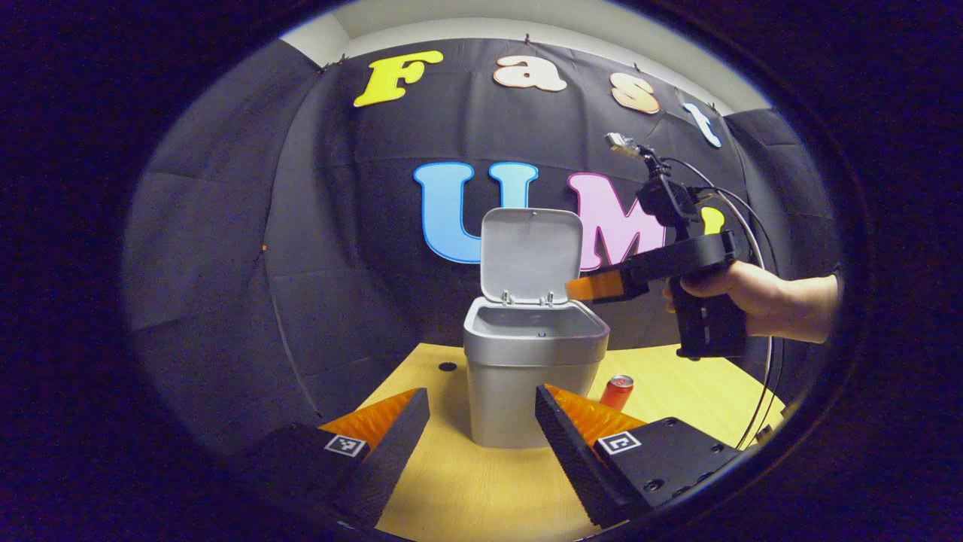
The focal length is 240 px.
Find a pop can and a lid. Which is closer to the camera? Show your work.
Pop can: pixel (617, 392), depth ≈ 40.0 cm
Lid: pixel (530, 235), depth ≈ 44.5 cm
Compare the depths: 40.0 < 44.5
Closer to the camera: pop can
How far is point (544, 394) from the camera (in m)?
0.126
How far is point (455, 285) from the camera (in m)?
0.691
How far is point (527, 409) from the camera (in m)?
0.313
